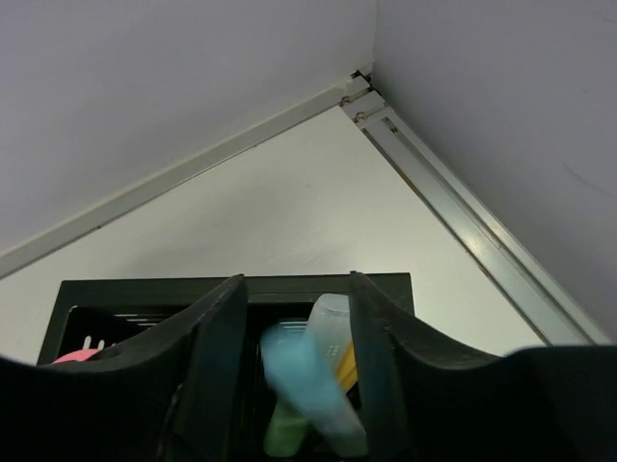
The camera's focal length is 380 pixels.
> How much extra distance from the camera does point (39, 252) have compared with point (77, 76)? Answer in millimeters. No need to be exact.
77
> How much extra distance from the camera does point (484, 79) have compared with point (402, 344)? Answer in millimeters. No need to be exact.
228
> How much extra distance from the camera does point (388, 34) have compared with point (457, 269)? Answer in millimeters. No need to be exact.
73
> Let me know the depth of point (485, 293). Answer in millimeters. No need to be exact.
312
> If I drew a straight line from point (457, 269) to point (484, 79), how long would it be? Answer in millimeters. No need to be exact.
158
